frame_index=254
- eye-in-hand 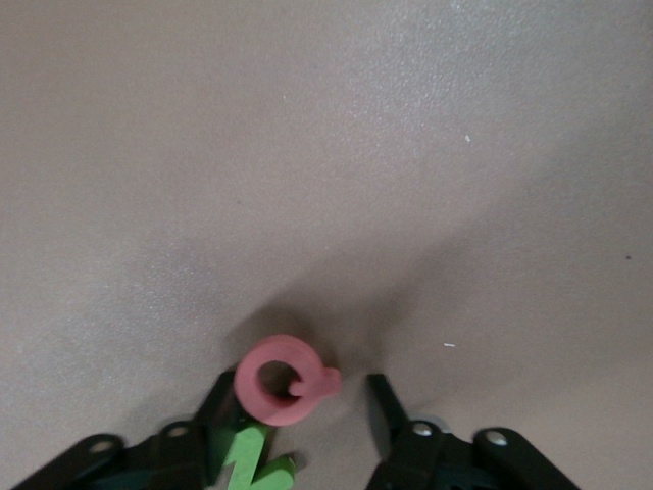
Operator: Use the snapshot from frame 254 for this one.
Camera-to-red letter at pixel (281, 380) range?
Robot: 6.1 inches.
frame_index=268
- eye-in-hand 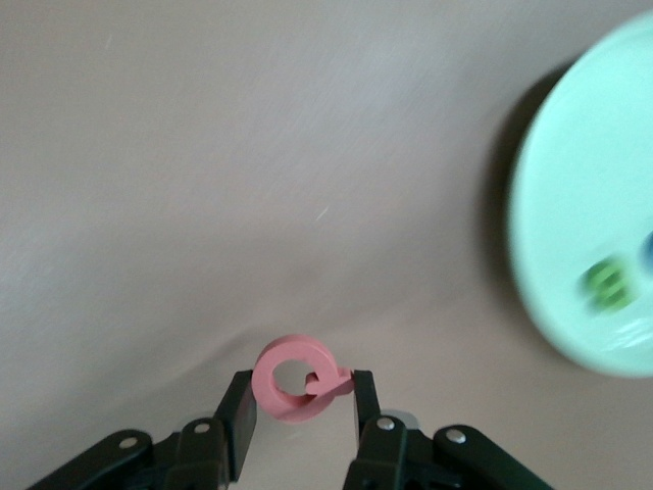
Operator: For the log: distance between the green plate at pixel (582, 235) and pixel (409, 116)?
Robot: 5.1 inches.
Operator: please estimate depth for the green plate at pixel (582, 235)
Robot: 9.3 inches.
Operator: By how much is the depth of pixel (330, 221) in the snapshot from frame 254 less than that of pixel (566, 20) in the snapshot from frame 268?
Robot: 3.0 inches.
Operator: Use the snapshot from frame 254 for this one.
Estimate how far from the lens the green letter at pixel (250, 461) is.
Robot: 5.9 inches.
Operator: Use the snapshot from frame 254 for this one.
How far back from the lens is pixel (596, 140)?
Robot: 5.4 inches.
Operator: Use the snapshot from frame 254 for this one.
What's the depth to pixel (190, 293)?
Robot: 6.0 inches.
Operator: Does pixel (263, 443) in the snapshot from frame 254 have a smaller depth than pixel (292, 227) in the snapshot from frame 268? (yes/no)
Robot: Yes.
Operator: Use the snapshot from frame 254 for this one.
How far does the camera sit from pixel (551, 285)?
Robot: 5.7 inches.
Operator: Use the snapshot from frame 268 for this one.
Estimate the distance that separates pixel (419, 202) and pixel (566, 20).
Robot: 5.2 inches.
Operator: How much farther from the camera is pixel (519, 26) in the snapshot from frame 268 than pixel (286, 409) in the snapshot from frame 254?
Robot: 2.7 inches.
